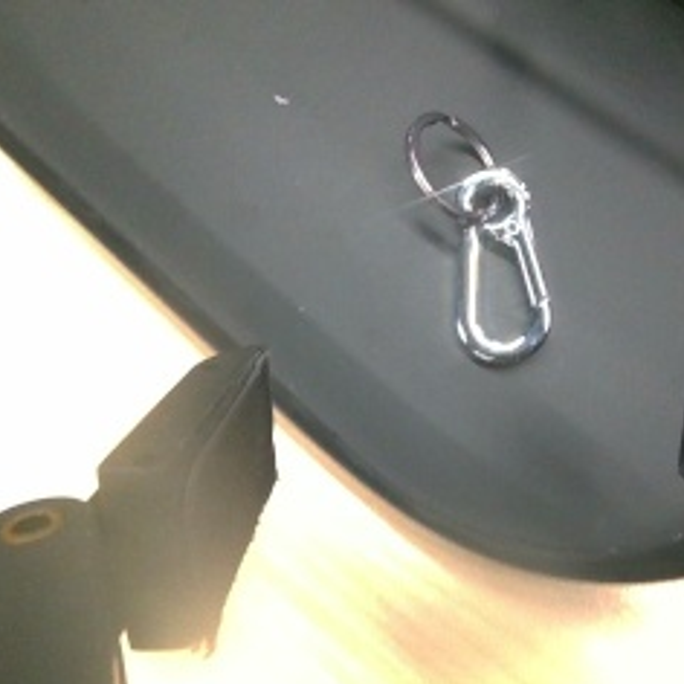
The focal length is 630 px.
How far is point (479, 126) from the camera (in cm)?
17.0
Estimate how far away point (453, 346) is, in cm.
15.9
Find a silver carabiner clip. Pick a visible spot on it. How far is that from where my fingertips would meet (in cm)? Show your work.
Where the fingertips would meet: at (472, 384), depth ≈ 11.2 cm
Silver carabiner clip: at (488, 207), depth ≈ 16.5 cm
Forward = object depth − fingertip depth = 16.5 − 11.2 = 5.3 cm
Right of the fingertips ≈ 0.9 cm
Down from the fingertips ≈ -4.3 cm
Straight-line distance = √(forward² + right² + down²) = √(5.3² + 0.9² + (-4.3)²) = 6.9 cm
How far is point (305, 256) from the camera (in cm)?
16.5
